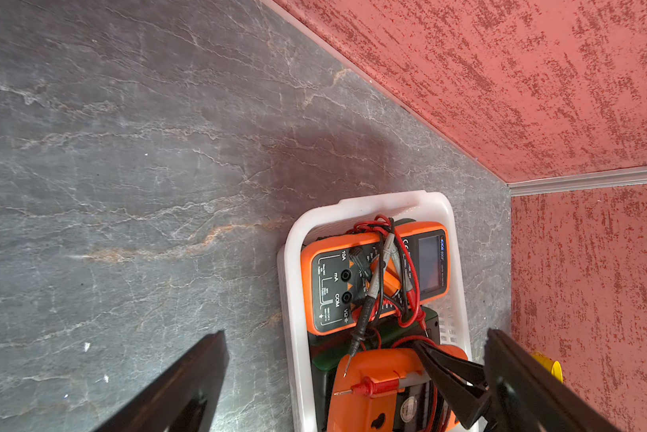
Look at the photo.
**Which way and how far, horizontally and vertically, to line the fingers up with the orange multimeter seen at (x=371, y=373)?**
Right: 0.6 inches, down: 5.4 inches

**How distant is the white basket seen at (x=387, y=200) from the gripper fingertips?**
8.0 inches

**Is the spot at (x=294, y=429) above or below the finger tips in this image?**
Below

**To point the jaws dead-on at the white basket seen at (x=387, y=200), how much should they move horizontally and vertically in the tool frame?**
Right: 1.4 inches, down: 1.9 inches

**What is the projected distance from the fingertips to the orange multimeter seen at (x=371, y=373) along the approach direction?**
2.9 inches

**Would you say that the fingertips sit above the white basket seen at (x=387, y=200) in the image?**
No

